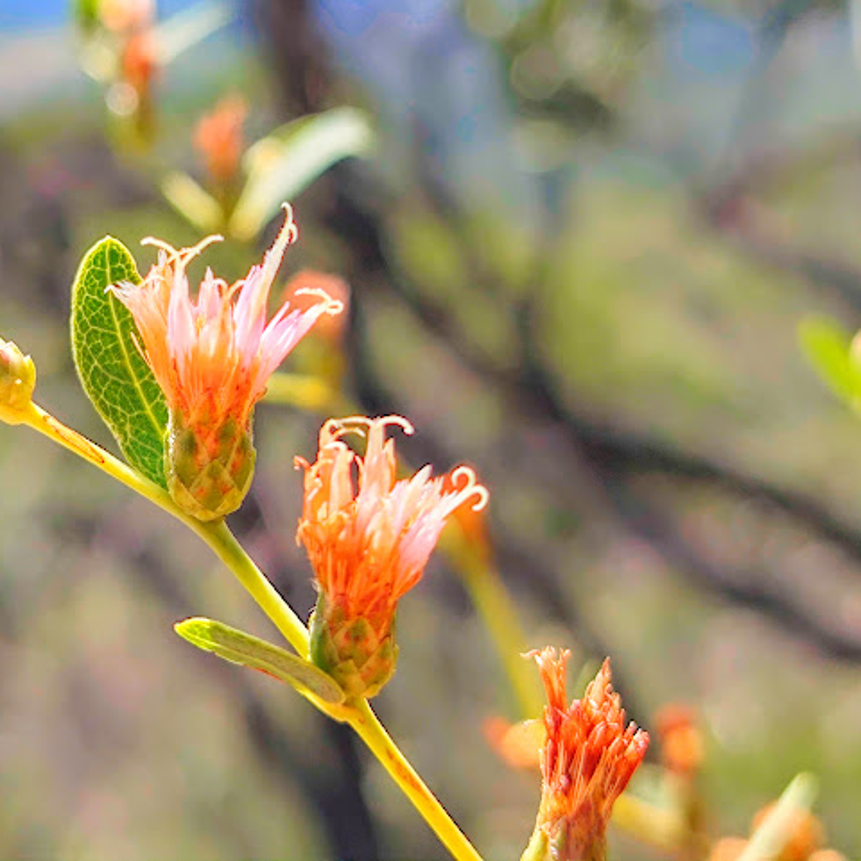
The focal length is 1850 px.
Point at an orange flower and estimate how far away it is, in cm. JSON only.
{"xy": [216, 365], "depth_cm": 11.5}
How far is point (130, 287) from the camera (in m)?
0.117
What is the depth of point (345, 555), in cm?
11.6
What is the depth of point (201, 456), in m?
0.111
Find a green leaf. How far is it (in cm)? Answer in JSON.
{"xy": [117, 359], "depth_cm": 11.9}
